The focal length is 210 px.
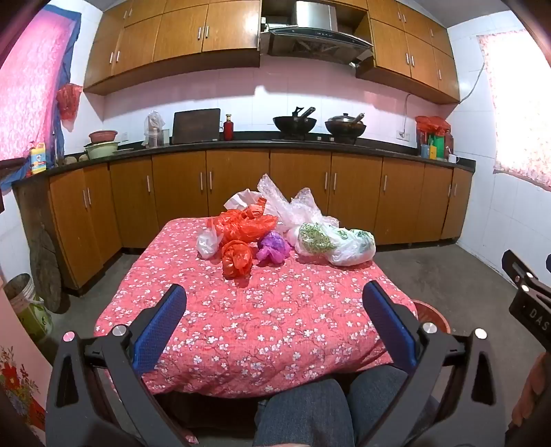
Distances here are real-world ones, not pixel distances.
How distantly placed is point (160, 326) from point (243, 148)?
1.200 metres

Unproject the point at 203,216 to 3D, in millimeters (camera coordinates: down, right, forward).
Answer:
(-47, -452, 1287)

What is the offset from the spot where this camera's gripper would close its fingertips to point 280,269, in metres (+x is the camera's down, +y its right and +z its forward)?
(0.059, 0.011, 0.294)

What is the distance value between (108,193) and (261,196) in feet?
4.201

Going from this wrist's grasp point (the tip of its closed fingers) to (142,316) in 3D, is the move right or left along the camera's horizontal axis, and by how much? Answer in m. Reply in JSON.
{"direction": "left", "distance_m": 0.061}

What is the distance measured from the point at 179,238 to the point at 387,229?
4.618ft

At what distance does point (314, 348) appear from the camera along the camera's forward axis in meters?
0.245

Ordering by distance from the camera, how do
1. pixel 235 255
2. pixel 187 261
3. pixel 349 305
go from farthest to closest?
pixel 187 261, pixel 235 255, pixel 349 305

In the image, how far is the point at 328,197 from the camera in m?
1.311

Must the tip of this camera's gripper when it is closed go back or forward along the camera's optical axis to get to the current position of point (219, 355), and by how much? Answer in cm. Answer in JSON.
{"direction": "forward", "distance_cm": 9.7}

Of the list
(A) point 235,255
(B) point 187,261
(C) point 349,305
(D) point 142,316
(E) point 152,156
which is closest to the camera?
(D) point 142,316

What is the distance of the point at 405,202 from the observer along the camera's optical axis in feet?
4.461

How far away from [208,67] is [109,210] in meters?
1.380

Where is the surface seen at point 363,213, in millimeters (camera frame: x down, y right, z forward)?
(-70, 606, 1369)

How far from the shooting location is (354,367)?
10.24 inches

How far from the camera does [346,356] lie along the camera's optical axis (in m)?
0.244

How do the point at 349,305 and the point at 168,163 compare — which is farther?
the point at 168,163

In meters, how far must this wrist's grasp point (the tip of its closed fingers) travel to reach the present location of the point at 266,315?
0.198

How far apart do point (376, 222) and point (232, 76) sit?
1661 millimetres

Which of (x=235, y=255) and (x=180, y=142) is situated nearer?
(x=235, y=255)

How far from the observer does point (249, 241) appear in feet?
1.449

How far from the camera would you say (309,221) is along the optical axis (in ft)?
1.687

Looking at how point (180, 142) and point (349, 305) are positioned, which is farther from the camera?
point (180, 142)

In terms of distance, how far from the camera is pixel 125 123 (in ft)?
4.909

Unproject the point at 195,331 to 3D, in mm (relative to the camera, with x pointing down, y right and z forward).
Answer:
(153, -112, 257)

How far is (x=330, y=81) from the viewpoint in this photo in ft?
5.025

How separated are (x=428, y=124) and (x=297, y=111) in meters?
1.370
